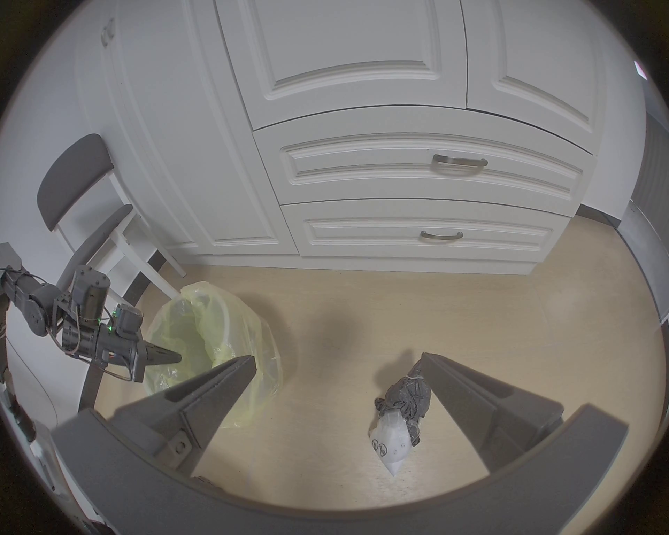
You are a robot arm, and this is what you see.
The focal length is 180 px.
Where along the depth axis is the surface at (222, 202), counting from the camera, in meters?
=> approx. 0.445 meters
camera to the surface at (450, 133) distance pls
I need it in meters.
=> approx. 0.236 meters
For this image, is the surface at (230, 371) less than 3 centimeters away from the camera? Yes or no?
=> no
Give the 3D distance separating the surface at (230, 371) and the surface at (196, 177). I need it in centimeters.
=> approx. 54.6 centimeters
